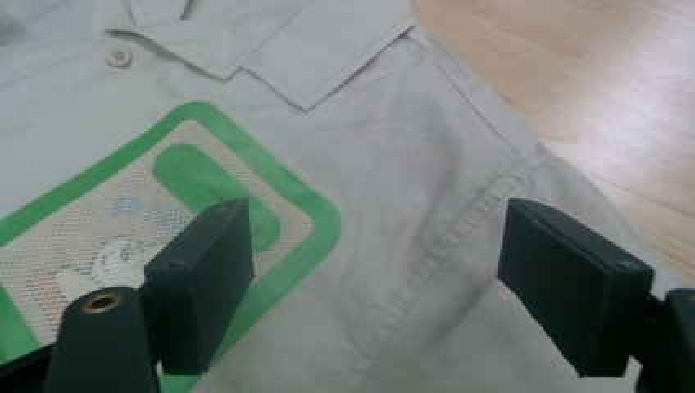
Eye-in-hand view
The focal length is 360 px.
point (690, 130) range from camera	0.161m.
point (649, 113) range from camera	0.165m.
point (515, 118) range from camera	0.157m.
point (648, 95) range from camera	0.172m.
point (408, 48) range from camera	0.174m.
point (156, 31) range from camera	0.165m.
